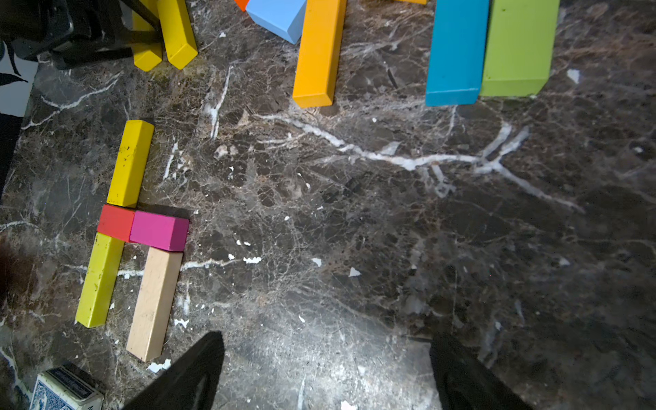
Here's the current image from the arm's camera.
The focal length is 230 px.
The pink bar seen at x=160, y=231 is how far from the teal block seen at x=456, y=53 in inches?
The distance is about 10.5 inches.
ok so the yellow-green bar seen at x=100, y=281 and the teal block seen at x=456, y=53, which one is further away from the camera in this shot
The yellow-green bar is further.
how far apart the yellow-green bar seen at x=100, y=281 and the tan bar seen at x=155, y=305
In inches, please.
That's roughly 3.6 inches.
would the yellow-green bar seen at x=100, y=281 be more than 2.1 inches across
Nope
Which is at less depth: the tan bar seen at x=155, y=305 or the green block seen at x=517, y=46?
the green block
